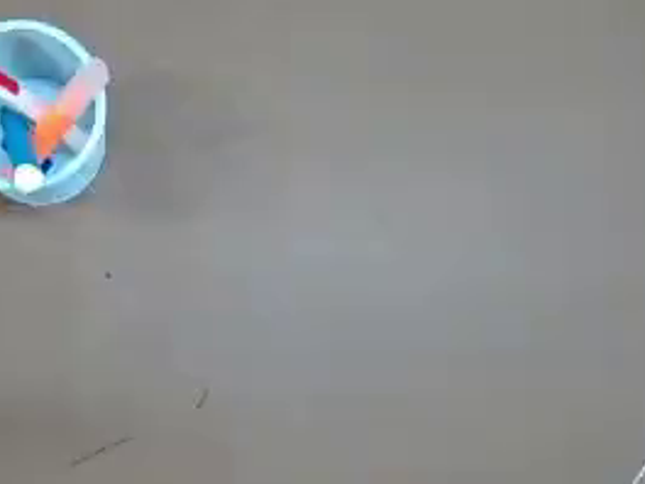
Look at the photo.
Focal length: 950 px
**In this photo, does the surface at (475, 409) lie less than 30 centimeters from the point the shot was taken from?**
No

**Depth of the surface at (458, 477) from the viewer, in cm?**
62.0

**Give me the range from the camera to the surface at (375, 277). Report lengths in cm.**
62.3

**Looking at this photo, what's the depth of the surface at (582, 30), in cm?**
65.8

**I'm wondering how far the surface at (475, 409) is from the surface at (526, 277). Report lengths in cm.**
9.3

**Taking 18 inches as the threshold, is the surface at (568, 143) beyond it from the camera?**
Yes

